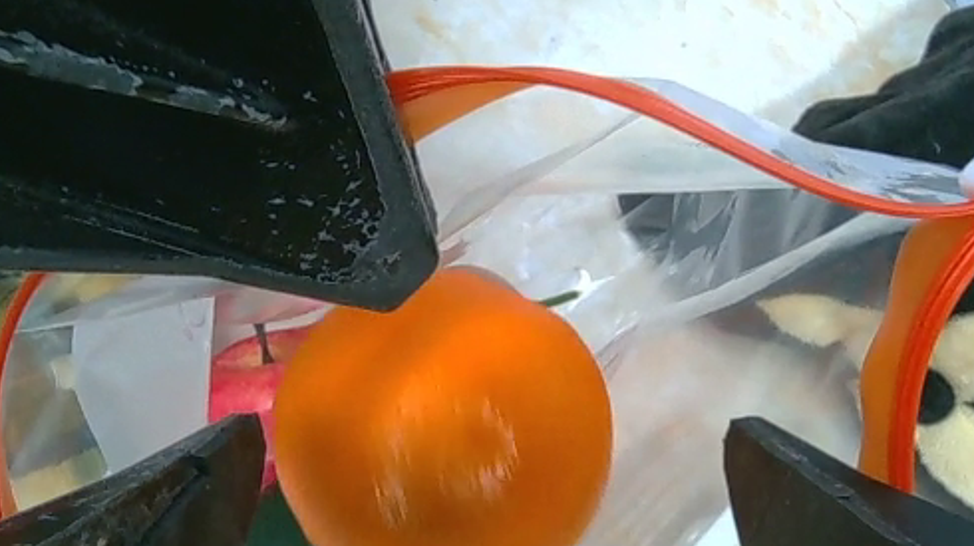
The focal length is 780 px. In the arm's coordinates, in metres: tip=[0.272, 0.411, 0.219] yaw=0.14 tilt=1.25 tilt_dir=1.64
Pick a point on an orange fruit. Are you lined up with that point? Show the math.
Orange fruit: at (402, 479)
Where the gripper would land if it went straight down: (398, 543)
Gap right in the image ≈ -0.018 m
Gap up in the image ≈ -0.010 m, ignoring height (the point only appears above the landing spot because of the viewpoint)
Image right, in the arm's axes = (cos(yaw), sin(yaw)) = (cos(0.14), sin(0.14)) = (0.990, 0.140)
Image up, in the arm's axes = (-sin(yaw), cos(yaw)) = (-0.140, 0.990)
Move = gap right · image right + gap up · image up = -0.018 · (0.990, 0.140) + (-0.010) · (-0.140, 0.990) = (-0.016, -0.012) m
Target = tip + move = (0.272, 0.411) + (-0.016, -0.012) = (0.256, 0.399) m
Distance to move = √((-0.016)² + (-0.012)²) = 0.02000 m
Lined up (within 0.02 m)? 0.02000 ≥ 0.02, so no
